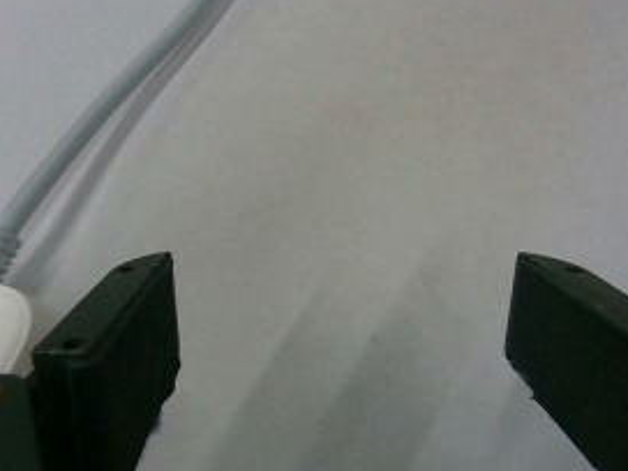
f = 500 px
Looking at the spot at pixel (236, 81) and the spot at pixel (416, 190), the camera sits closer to the spot at pixel (416, 190).
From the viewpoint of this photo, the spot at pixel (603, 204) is 15 centimetres away.
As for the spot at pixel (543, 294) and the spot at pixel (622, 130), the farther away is the spot at pixel (622, 130).
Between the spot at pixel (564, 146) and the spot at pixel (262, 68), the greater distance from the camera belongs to the spot at pixel (262, 68).
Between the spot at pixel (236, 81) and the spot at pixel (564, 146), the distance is 12 centimetres.
